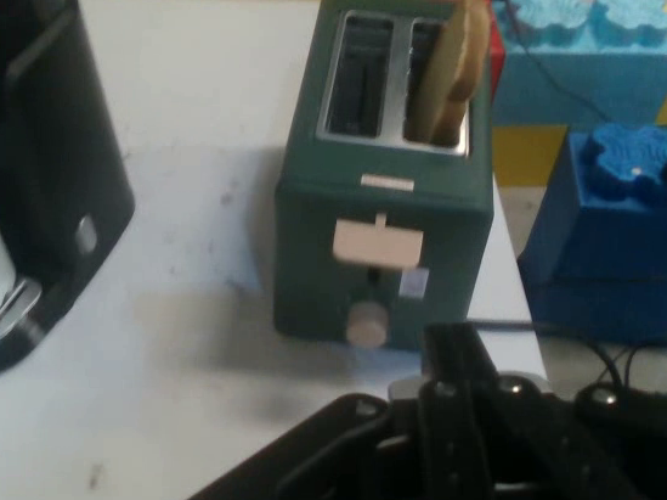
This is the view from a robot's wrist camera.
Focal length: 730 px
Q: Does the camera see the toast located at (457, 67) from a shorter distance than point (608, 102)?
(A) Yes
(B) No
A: A
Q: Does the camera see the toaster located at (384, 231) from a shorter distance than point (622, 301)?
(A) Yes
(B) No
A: A
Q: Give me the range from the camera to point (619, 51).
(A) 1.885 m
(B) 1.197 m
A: B
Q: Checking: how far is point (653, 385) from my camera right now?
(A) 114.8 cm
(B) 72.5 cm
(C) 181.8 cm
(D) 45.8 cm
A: A
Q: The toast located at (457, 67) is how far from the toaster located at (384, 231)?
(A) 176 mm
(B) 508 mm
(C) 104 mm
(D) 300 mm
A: C
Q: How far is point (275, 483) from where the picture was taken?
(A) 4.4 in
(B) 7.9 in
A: A
